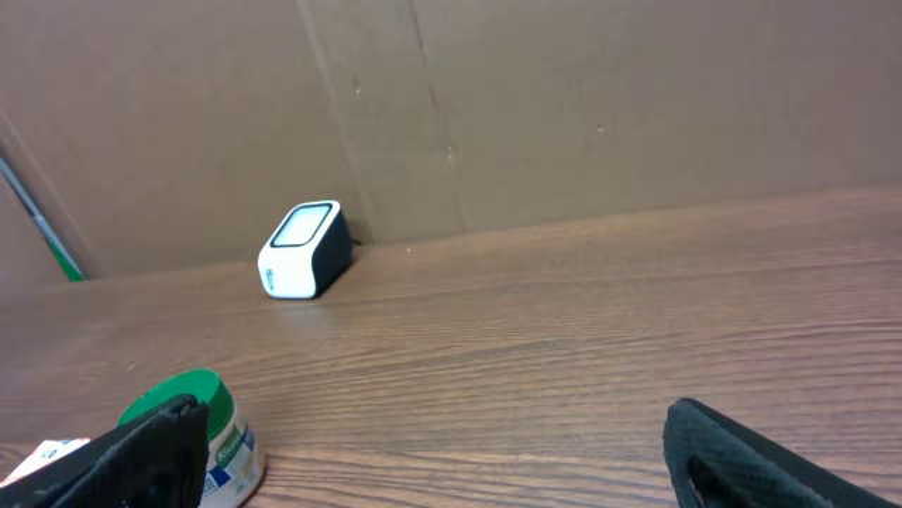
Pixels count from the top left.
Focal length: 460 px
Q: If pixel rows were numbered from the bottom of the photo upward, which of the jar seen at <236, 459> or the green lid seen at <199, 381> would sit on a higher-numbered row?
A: the green lid
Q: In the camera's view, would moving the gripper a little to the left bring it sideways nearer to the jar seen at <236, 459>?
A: yes
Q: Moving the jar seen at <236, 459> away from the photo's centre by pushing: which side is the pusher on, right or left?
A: right
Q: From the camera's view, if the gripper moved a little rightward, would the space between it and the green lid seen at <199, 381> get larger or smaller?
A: larger
